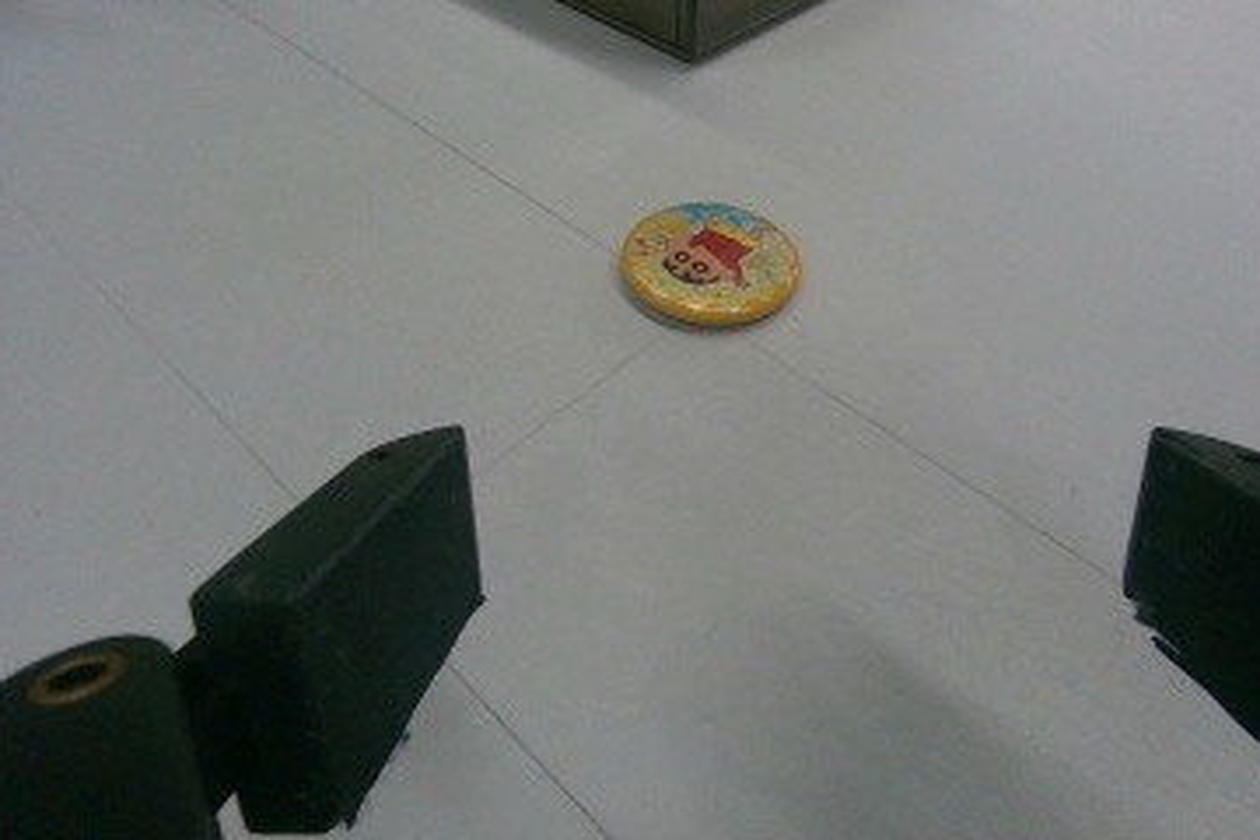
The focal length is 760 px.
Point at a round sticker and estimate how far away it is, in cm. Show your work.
Position in the image: (712, 271)
Edges: (624, 264), (799, 264)
Size in the image = 799 − 624 = 175 px
Actual size ≈ 4.2 cm
Depth = focal length × actual size ÷ size in the image = 760 × 4.2 ÷ 175 = 18.2 cm
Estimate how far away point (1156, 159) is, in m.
0.234
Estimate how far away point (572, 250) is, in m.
0.193
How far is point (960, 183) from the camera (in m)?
0.220
